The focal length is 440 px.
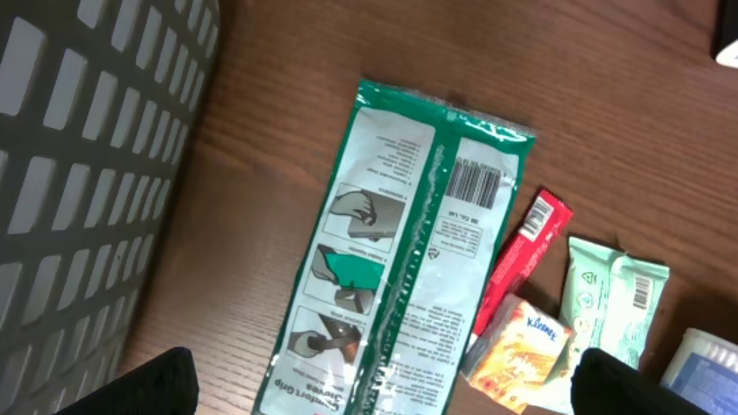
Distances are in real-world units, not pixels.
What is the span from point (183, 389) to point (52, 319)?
0.426 ft

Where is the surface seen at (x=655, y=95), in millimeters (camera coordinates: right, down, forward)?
(236, -92, 356)

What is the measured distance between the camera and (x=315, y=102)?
13.44 inches

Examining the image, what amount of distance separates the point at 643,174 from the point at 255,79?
319 mm

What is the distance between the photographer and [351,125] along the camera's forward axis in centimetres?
33.0

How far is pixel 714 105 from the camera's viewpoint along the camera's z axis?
14.09 inches

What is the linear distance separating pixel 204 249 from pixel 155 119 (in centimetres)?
13.0

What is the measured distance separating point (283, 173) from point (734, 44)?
36.5 cm

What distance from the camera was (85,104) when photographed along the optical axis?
0.525ft

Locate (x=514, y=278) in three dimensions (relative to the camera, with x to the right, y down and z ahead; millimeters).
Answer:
(111, 54, 335)

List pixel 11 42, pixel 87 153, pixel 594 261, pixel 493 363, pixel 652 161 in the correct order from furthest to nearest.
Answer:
pixel 652 161
pixel 594 261
pixel 493 363
pixel 87 153
pixel 11 42

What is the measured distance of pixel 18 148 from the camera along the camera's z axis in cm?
13.3

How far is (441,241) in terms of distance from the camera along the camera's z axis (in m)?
0.322

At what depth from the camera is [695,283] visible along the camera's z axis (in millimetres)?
353

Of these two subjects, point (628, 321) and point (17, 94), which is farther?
point (628, 321)

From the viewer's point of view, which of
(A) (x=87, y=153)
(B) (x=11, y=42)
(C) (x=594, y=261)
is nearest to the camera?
(B) (x=11, y=42)

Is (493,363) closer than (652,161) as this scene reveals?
Yes

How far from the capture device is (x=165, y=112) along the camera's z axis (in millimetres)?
241

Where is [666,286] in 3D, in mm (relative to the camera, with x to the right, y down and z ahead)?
(245, 65, 352)

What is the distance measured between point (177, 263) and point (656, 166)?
38.7 cm

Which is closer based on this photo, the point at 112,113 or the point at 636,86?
the point at 112,113

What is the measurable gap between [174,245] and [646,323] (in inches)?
14.25

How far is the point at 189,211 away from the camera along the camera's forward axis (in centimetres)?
33.4
